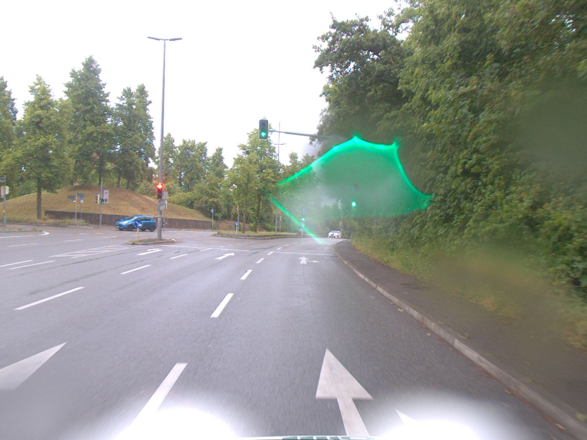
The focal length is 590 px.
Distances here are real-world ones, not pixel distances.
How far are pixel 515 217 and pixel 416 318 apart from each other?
90.9 inches

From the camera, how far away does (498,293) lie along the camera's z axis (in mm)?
10076

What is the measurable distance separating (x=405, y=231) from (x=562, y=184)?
13954mm

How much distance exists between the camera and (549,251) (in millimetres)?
9501

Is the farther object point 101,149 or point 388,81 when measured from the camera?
point 101,149

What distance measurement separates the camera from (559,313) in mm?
7846

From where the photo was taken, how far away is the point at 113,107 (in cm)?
7512

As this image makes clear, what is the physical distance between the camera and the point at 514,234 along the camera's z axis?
11.5 metres

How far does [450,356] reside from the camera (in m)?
6.93

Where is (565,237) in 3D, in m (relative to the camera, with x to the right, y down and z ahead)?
(4.24, 0.26, 9.20)

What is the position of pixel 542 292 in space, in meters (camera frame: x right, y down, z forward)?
(3.64, 1.01, 8.63)

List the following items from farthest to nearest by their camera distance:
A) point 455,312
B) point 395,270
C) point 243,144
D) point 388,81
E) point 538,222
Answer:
point 243,144, point 388,81, point 395,270, point 538,222, point 455,312

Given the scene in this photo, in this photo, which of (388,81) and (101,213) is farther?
(101,213)

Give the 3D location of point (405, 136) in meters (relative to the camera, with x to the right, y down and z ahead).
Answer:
(3.31, -2.36, 17.51)

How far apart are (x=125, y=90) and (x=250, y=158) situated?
29.1 metres

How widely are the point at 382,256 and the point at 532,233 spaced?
1342 cm

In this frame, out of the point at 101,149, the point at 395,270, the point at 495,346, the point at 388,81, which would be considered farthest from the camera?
the point at 101,149

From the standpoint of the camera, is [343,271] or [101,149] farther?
[101,149]

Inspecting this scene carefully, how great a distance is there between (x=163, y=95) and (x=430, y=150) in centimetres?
2112

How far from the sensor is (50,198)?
72.7 m

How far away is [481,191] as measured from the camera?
42.9 feet

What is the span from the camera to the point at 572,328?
24.6 ft

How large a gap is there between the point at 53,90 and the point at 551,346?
61688mm
